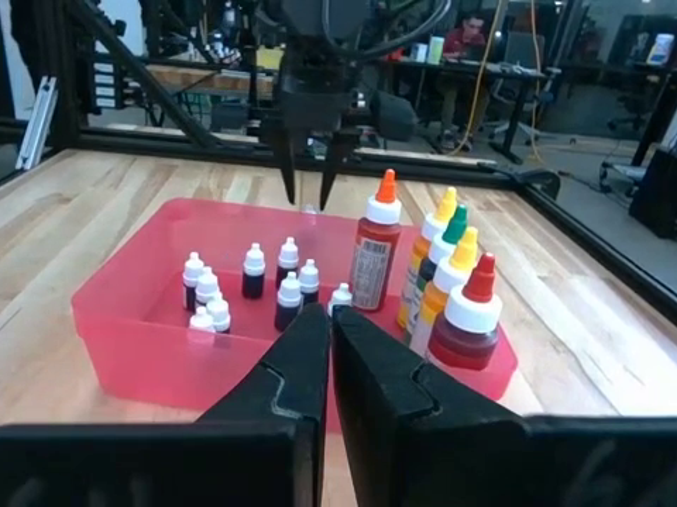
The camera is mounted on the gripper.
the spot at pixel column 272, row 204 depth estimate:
23.4 inches
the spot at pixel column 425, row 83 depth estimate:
143.3 inches
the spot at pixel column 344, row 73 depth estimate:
14.3 inches
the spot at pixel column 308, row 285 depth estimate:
14.2 inches
